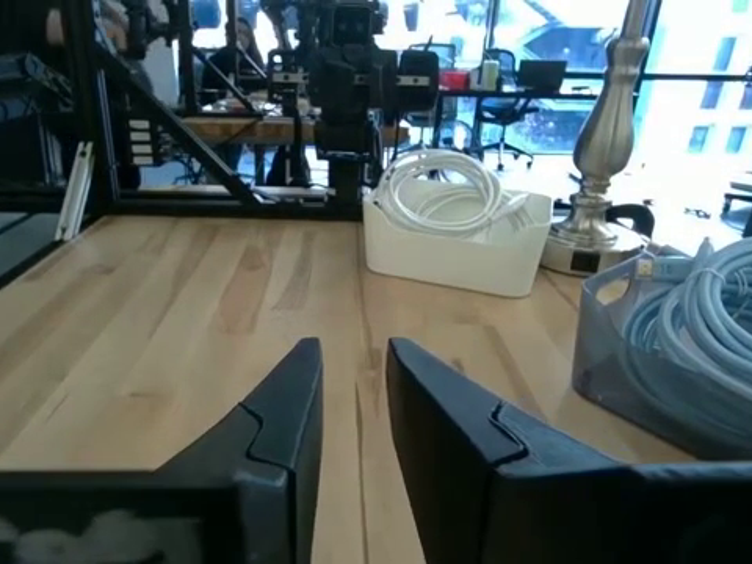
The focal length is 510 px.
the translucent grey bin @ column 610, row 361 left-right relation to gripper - Right
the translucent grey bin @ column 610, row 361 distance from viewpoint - 349mm
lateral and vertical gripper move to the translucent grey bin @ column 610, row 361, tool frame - 191mm right, 120mm down
